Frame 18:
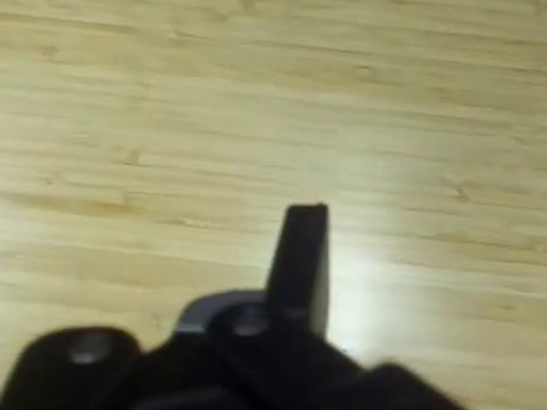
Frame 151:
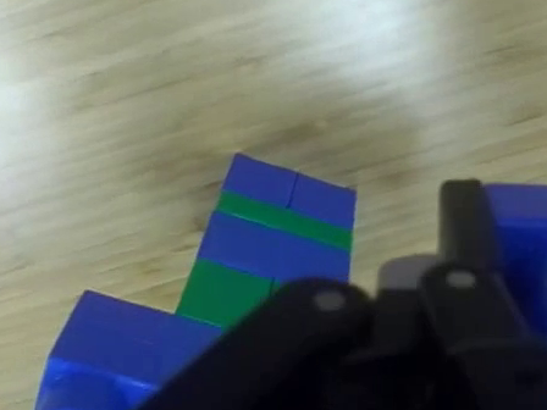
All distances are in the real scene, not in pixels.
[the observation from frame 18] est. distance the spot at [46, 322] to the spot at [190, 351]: 368 millimetres
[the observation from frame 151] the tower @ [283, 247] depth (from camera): 387 millimetres
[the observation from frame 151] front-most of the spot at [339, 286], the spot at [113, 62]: the spot at [339, 286]
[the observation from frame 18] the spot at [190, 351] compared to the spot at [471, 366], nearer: the spot at [190, 351]
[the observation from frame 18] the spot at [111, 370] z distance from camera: 108 millimetres
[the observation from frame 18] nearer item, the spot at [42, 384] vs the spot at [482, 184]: the spot at [42, 384]
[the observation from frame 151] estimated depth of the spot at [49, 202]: 470 millimetres
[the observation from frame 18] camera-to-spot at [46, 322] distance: 471 millimetres
